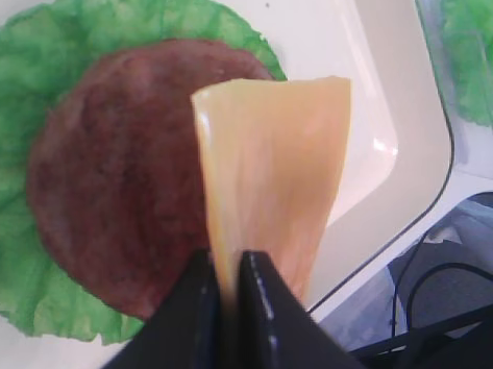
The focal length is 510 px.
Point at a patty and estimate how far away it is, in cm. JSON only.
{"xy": [116, 198], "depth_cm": 14.4}
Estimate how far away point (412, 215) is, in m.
0.235
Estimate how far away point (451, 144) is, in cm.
22.7
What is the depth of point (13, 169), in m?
0.150
